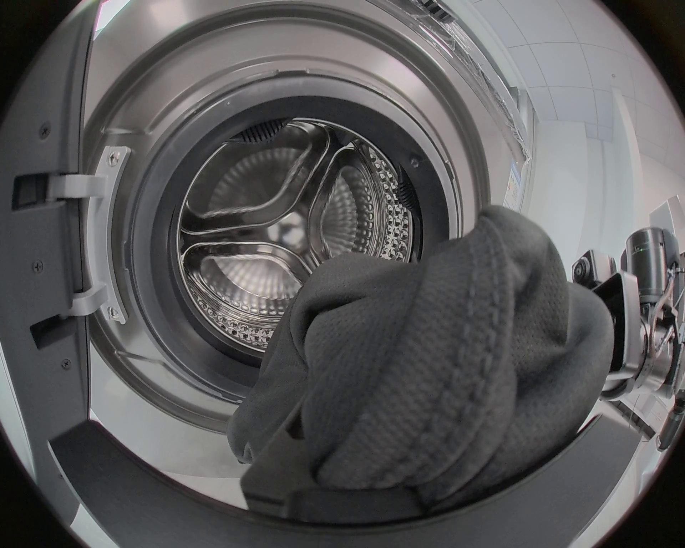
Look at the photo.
**Question:** Not the pixel distance, the real one: how far is the point at (256, 152) from the point at (444, 172)?
a. 14 in
b. 27 in
**Answer:** a.

**Question:** What depth would a depth sensor at the camera report for the point at (176, 311)?
a. 5 in
b. 8 in
**Answer:** a.

**Question:** Give the depth of the point at (339, 243) relative to the camera.
a. 39 in
b. 18 in
**Answer:** b.

**Question:** Depth to the point at (233, 237), please.
a. 14 in
b. 30 in
c. 3 in
d. 7 in
**Answer:** a.

**Question:** What's the distance between the point at (233, 237) and the point at (333, 112)?
a. 4 in
b. 25 in
c. 7 in
d. 13 in
**Answer:** d.

